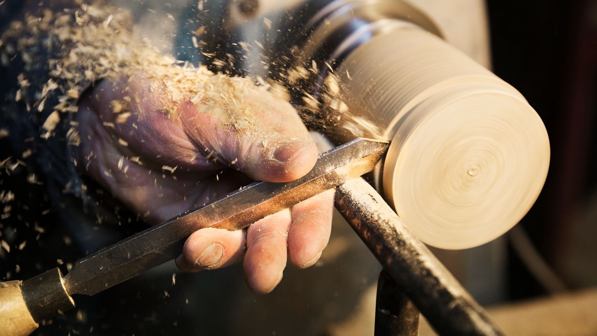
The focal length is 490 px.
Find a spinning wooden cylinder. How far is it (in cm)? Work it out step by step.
Position in the image: (446, 136)
Opposite edges: (369, 41), (514, 223)
Apparent size = √((514 − 369)² + (223 − 41)²) = 233 px
True size ≈ 11.3 cm
Depth = focal length × true size / apparent size = 490 × 11.3 / 233 = 23.8 cm
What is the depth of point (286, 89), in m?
0.319
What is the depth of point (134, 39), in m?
0.321
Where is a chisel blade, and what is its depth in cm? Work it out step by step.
Position in the image: (219, 216)
Opposite edges: (66, 283), (386, 145)
Apparent size = √((386 − 66)² + (283 − 145)²) = 348 px
True size ≈ 16.0 cm
Depth = focal length × true size / apparent size = 490 × 16.0 / 348 = 22.5 cm
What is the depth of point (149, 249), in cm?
22.1
